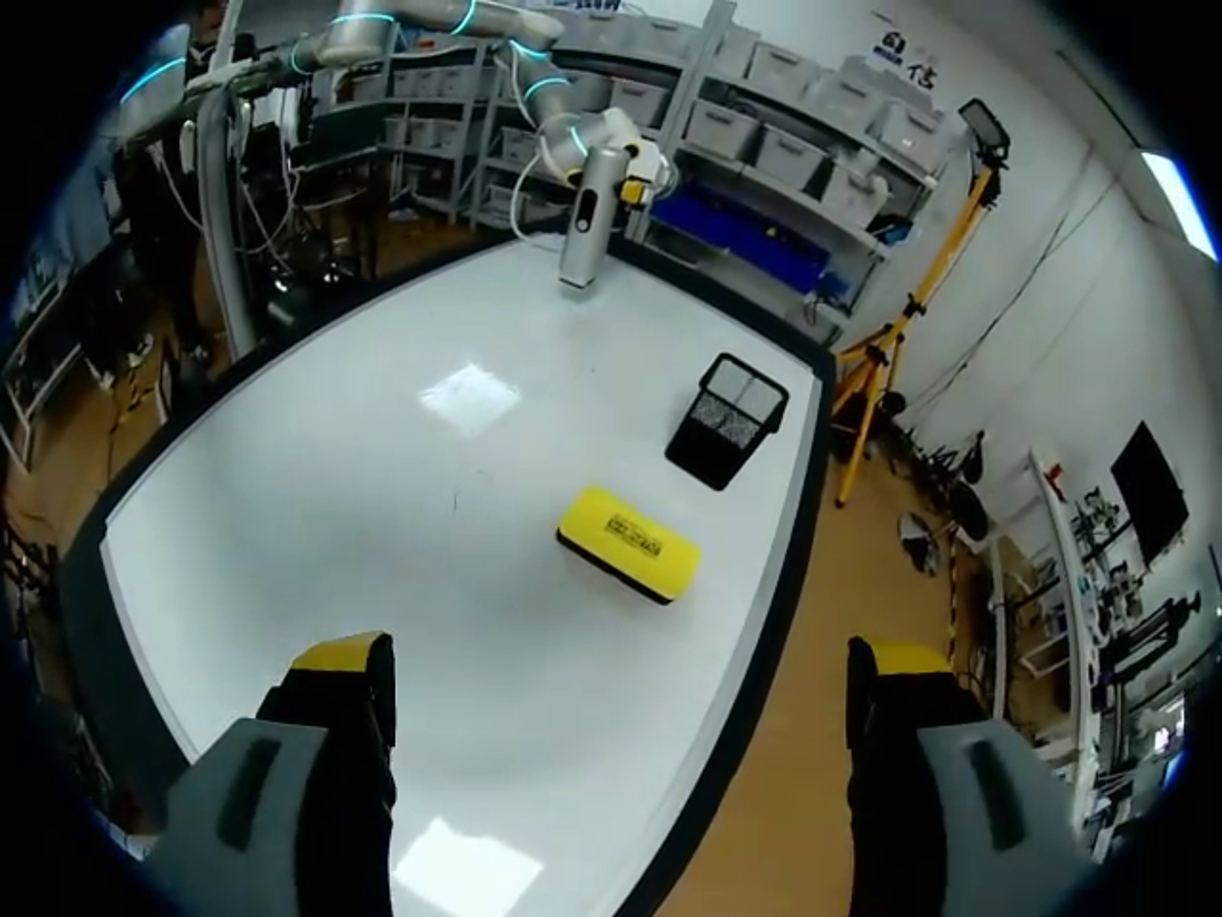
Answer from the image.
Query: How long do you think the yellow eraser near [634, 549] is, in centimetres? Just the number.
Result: 10.8
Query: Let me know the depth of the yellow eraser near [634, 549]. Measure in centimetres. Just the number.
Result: 29.9
